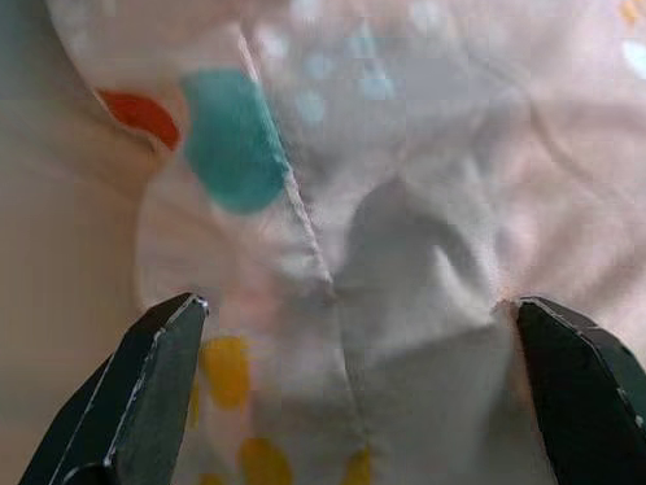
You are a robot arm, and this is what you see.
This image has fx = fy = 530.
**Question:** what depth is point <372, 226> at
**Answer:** 108 mm

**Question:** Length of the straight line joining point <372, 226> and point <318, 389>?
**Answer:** 34 mm

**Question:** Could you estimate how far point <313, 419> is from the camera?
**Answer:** 99 mm

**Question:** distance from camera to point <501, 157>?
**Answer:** 113 mm

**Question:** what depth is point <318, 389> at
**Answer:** 100 mm

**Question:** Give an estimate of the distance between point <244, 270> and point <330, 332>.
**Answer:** 21 mm

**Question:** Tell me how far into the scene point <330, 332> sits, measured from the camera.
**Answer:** 104 mm

